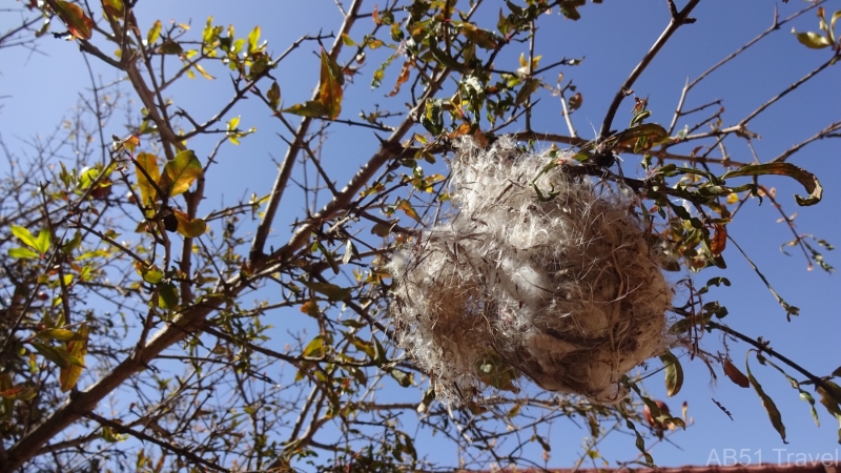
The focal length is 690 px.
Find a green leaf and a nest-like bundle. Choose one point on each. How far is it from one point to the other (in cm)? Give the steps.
Green leaf: at (788, 172), depth ≈ 29.7 cm
Nest-like bundle: at (529, 283), depth ≈ 34.5 cm
Difference in the image plane ≈ 11.6 cm
Depth difference = 34.5 − 29.7 = 4.8 cm
Straight-line distance = √(difference in the image plane² + depth difference²) = √(11.6² + 4.8²) = 12.6 cm
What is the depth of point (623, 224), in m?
0.356
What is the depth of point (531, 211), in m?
0.353
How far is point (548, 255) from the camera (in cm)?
34.6
